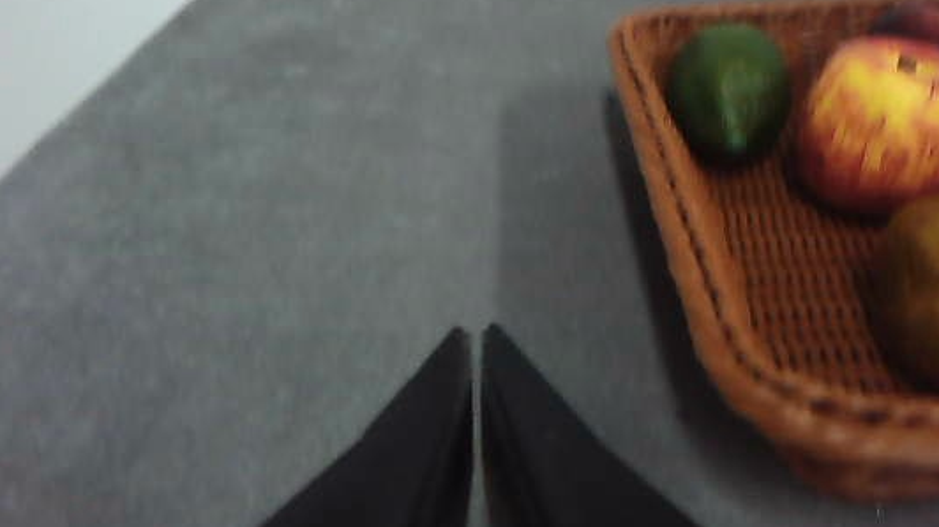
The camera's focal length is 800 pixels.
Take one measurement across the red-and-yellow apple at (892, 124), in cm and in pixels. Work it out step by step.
True size ≈ 7.5 cm
Edge pixels: (881, 213), (903, 38)
Apparent size = √((903 − 881)² + (213 − 38)²) = 176 px
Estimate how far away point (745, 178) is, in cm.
37.5
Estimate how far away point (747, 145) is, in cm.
36.0
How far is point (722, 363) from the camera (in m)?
0.209
